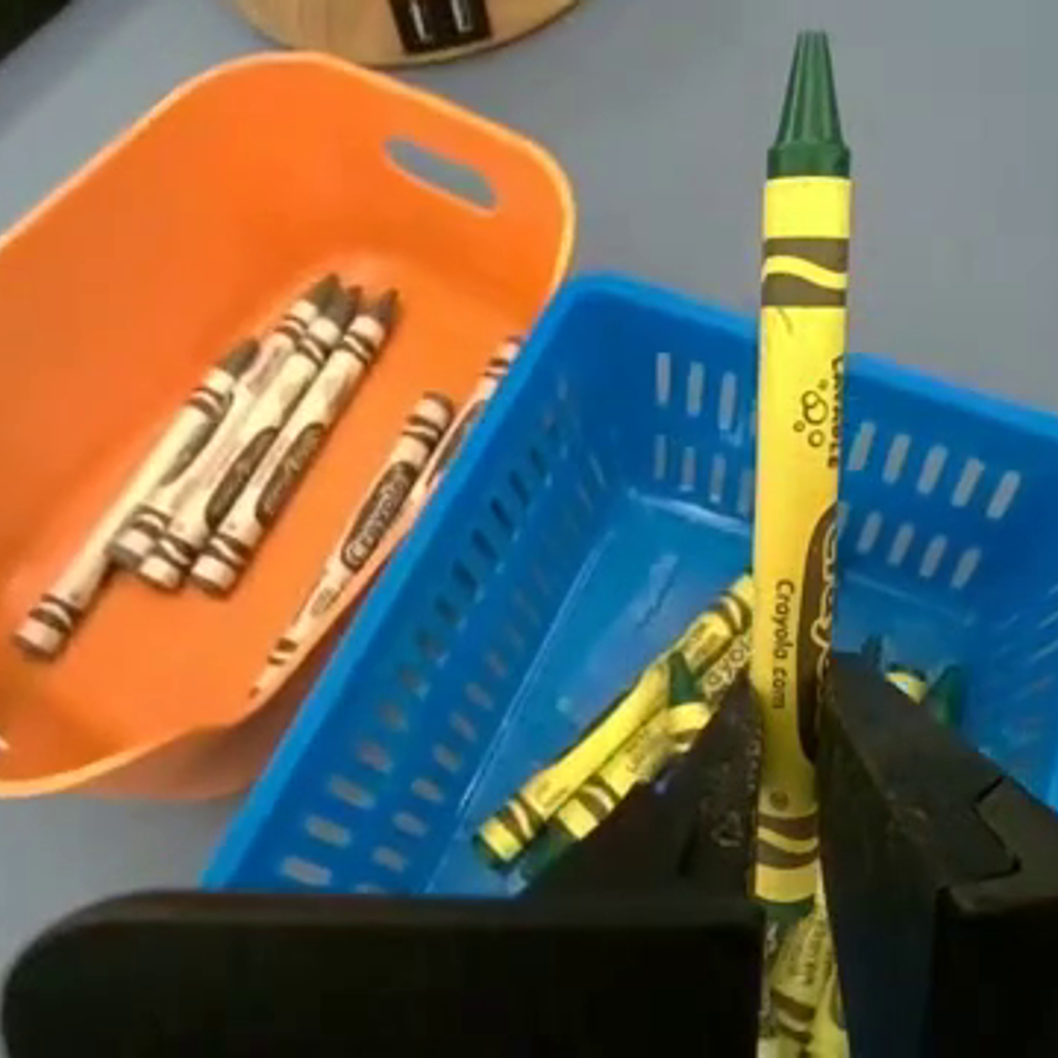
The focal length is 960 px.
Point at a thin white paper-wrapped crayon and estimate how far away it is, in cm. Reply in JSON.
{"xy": [254, 512], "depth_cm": 21.9}
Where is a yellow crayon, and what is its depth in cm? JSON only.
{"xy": [809, 160], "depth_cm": 8.7}
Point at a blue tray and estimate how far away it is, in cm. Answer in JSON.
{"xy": [574, 545], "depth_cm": 21.1}
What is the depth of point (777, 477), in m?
0.093
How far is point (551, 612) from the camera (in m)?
0.209
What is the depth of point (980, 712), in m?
0.184
